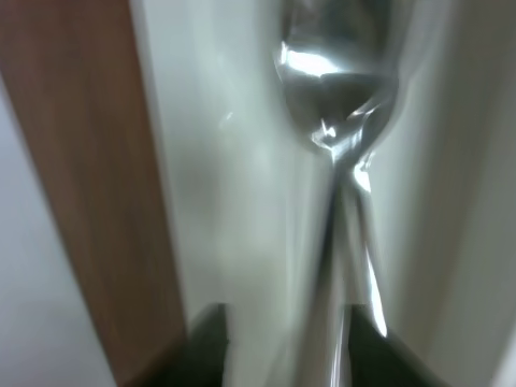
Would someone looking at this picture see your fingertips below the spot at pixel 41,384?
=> No.
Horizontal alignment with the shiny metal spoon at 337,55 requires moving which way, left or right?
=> Right.
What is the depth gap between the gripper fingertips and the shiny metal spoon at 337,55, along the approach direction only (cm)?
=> It's 5.6 centimeters.
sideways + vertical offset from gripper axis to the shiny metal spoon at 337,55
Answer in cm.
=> Move 1.8 centimeters to the right and 6.4 centimeters up.
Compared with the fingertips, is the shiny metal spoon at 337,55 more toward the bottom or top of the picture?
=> The shiny metal spoon at 337,55 is nearer the top of the picture than the fingertips.
